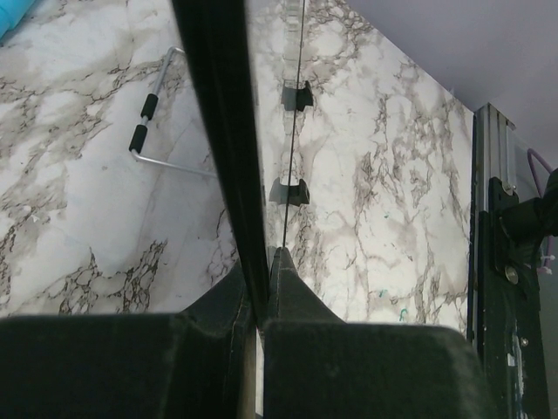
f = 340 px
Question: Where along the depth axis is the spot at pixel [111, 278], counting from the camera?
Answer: 10.3 in

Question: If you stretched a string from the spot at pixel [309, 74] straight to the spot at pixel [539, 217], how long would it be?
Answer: 15.6 in

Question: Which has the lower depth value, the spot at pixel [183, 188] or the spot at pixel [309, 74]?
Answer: the spot at pixel [183, 188]

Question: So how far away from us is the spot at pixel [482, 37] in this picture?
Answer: 24.7 in

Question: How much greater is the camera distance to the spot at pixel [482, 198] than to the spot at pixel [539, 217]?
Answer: 3.2 in

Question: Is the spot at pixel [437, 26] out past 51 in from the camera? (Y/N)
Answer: N

